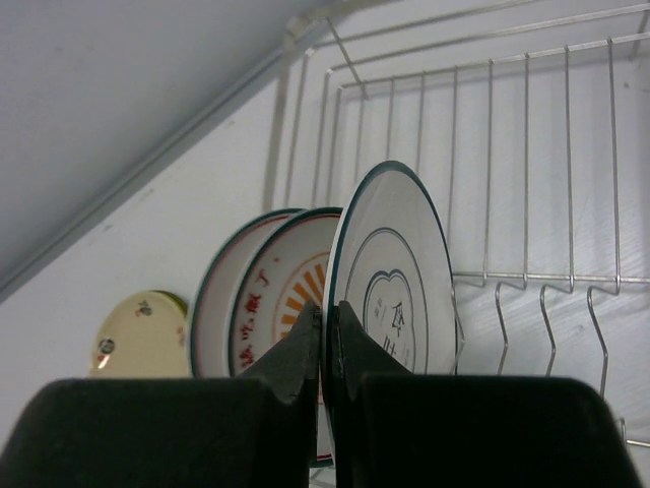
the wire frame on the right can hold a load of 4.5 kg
Input: Say how far the rack seen at (528,184) is from the surface at (512,224). Tell me briefly.
Output: It comes to 3.6 cm.
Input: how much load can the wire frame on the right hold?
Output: 4.5 kg
Input: In terms of depth, which comes first from the camera: the rack seen at (528,184) or the surface at (74,134)? Tell me briefly.
Output: The rack seen at (528,184) is closest.
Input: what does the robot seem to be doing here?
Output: picking up or placing a plate
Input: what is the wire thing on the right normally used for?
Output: it's normally used to hold dishes while they dry.
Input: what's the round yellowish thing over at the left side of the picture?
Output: a small dish with a floral pattern
